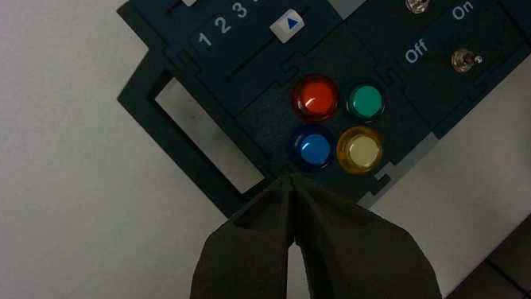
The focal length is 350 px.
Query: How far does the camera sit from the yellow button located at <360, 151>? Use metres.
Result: 0.226 metres
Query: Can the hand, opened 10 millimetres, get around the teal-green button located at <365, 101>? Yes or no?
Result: No
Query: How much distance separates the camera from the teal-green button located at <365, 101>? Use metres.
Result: 0.225 metres
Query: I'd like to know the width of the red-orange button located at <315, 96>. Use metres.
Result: 0.030 metres
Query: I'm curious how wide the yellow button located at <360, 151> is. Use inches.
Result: 1.2 inches
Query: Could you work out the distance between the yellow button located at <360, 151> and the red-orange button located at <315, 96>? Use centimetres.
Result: 4.7 centimetres
